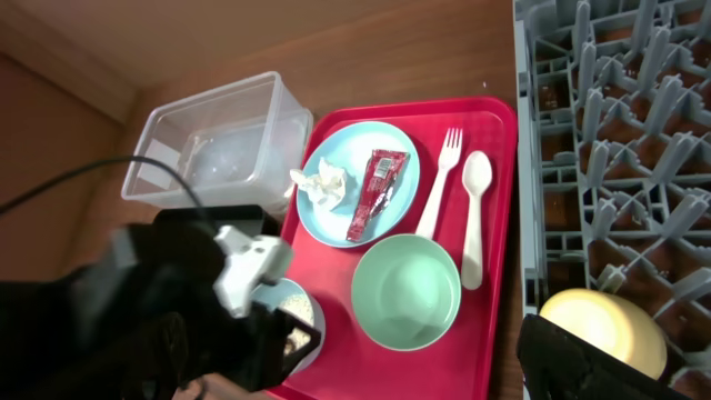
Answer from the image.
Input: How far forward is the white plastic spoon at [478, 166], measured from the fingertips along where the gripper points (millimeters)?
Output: 333mm
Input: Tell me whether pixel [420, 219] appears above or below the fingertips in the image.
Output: above
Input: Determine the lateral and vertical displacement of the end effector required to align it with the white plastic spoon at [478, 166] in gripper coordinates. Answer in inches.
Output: right 5.8in / down 2.8in
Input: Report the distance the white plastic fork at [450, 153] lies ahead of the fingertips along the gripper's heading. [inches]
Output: 14.3in
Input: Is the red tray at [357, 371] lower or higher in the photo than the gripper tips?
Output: lower
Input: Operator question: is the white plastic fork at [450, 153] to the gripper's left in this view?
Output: no
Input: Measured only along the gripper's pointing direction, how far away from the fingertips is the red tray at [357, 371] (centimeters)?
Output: 22.1cm
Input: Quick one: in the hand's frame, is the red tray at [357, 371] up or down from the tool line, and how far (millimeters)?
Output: down 280mm
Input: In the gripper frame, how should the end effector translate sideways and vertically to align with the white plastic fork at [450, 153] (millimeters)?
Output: right 121mm / down 65mm
